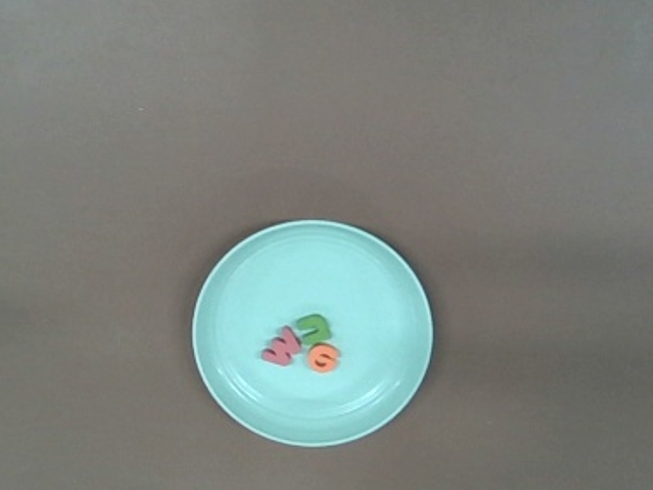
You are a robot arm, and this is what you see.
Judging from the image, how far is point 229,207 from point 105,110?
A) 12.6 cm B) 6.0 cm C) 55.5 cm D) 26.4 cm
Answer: A)
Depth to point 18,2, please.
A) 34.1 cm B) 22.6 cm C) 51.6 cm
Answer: C)
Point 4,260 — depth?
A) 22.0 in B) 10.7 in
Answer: A)
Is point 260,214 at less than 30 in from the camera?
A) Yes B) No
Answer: A)
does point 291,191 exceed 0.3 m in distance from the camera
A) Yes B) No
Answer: A)
